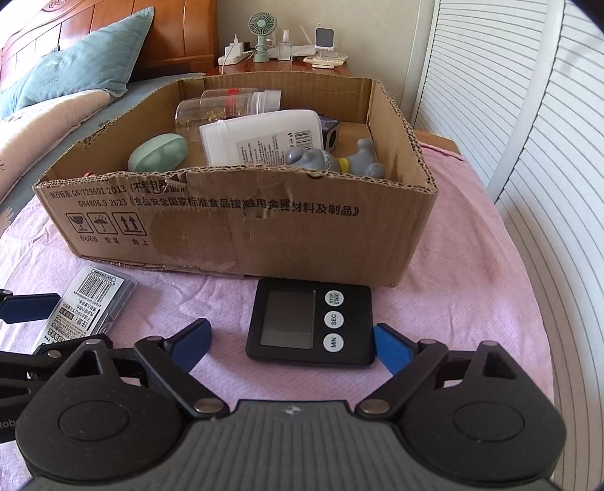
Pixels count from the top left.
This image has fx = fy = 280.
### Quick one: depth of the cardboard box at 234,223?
~5.3 in

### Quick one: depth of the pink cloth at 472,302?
~6.4 in

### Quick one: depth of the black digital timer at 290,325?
~5.9 in

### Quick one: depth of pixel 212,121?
~9.5 in

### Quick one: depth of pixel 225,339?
~5.9 in

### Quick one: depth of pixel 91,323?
~5.5 in

